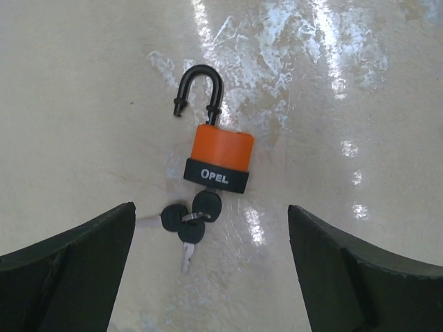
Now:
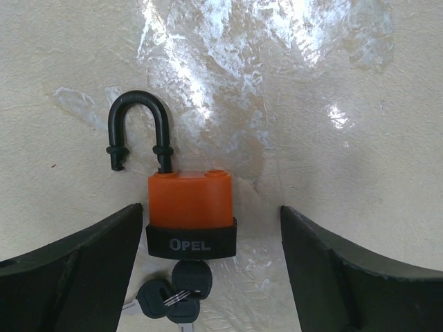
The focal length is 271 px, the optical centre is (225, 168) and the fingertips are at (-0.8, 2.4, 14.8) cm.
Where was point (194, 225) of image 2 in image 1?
[221, 164]
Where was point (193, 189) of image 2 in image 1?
[227, 139]
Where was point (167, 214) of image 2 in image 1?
[204, 152]
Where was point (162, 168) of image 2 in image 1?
[209, 121]
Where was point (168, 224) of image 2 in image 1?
[203, 159]
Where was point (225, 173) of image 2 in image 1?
[251, 135]
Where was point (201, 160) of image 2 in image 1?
[235, 125]
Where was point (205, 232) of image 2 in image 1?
[228, 170]
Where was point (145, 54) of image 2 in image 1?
[218, 43]
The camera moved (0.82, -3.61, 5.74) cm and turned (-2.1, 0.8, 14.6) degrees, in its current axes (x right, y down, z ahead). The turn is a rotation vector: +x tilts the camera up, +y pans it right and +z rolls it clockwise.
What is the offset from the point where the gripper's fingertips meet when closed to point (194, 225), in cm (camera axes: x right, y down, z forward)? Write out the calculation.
In image 1: (221, 164)
Lens distortion: small
Without the rotation = (221, 164) rotated by (2.1, -0.8, -14.6) degrees = (215, 156)
Disparity in y = 156 - 225 = -69 px
Pixels from centre = 156 - 168 = -12 px
Depth = (focal length · move down - pixels from centre · move ahead) / disparity = (271 · (-3.61) - (-12) · 5.74) / (-69) = (-978.31 - (-68.88)) / (-69) = -909.43 / (-69) = 13.2 cm
Right of the camera = (x - centre x) · depth / focal length = (194 - 225) · 13.2 / 271 = -1.5 cm
Down from the camera = (y - centre y) · depth / focal length = (225 - 168) · 13.2 / 271 = 2.8 cm
From the fingertips = (right, down, depth) - fingertips = (-1.5, 2.8, 13.2) - (-0.8, 2.4, 14.8) = (-0.7, 0.4, -1.6) cm
If I closed now, would that point be between the fingertips? yes
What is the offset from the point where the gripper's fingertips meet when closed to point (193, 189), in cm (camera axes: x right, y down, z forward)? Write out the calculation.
In image 1: (227, 139)
Lens distortion: small
Without the rotation = (227, 139) rotated by (2.1, -0.8, -14.6) degrees = (215, 130)
Disparity in y = 130 - 189 = -59 px
Pixels from centre = 130 - 168 = -38 px
Depth = (focal length · move down - pixels from centre · move ahead) / disparity = (271 · (-3.61) - (-38) · 5.74) / (-59) = (-978.31 - (-218.12)) / (-59) = -760.19 / (-59) = 12.9 cm
Right of the camera = (x - centre x) · depth / focal length = (193 - 225) · 12.9 / 271 = -1.5 cm
Down from the camera = (y - centre y) · depth / focal length = (189 - 168) · 12.9 / 271 = 1.0 cm
From the fingertips = (right, down, depth) - fingertips = (-1.5, 1.0, 12.9) - (-0.8, 2.4, 14.8) = (-0.7, -1.4, -1.9) cm
If I closed now, would that point be between the fingertips? no
